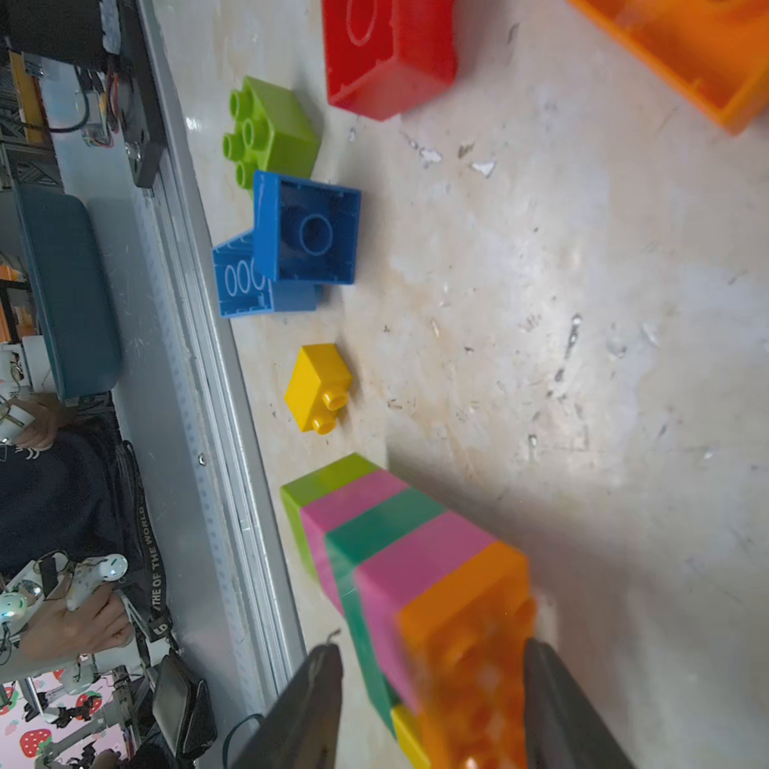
Q1. how far is the hand from the yellow brick seen at (316,396) at the finger tips
(A) 7.6 centimetres (B) 11.2 centimetres (C) 5.2 centimetres
A1. B

